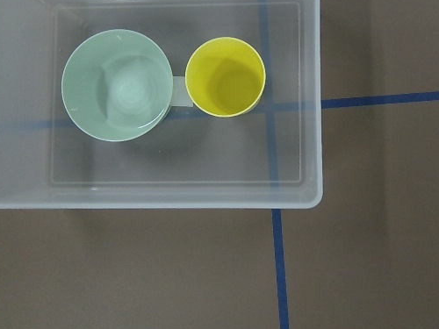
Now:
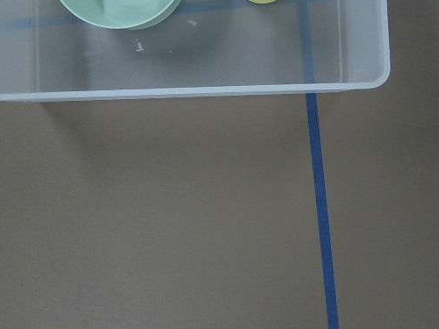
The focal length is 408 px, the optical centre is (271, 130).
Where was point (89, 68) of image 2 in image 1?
[93, 164]
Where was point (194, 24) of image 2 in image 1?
[180, 128]
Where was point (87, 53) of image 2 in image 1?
[92, 152]
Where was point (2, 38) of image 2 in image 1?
[24, 144]
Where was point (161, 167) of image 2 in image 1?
[149, 248]
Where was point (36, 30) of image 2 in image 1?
[52, 131]
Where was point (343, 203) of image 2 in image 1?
[300, 284]
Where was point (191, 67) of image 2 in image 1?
[176, 165]
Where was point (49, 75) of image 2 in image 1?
[61, 168]
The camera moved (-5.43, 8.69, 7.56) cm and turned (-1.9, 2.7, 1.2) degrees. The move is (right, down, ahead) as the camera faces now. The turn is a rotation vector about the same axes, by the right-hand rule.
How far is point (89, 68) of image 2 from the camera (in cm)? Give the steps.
Same point in image 1: (93, 164)
Lens distortion: small
Without the rotation = (93, 164) rotated by (1.9, -2.7, -1.2) degrees = (71, 155)
Parallax in y = 155 - 68 = 87 px
Pixels from centre = 155 - 130 = 25 px
Depth = (focal length * move down - pixels from centre * move ahead) / parallax = (408 * 8.69 - 25 * 7.56) / 87 = (3545.52 - 189) / 87 = 3356.52 / 87 = 38.6 cm
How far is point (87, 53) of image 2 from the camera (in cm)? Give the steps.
Same point in image 1: (92, 152)
Lens distortion: small
Without the rotation = (92, 152) rotated by (1.9, -2.7, -1.2) degrees = (69, 143)
Parallax in y = 143 - 53 = 90 px
Pixels from centre = 143 - 130 = 13 px
Depth = (focal length * move down - pixels from centre * move ahead) / parallax = (408 * 8.69 - 13 * 7.56) / 90 = (3545.52 - 98.28) / 90 = 3447.24 / 90 = 38.3 cm
